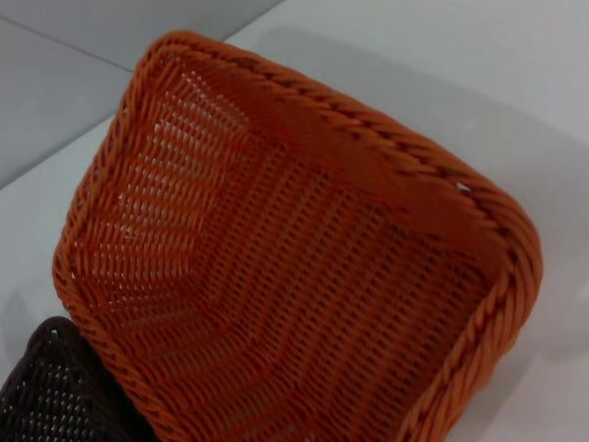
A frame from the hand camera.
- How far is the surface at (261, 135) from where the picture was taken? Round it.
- 46cm.
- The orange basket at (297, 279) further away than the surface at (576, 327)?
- Yes.
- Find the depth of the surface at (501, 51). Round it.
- 41cm.
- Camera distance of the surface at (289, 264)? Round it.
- 43cm.
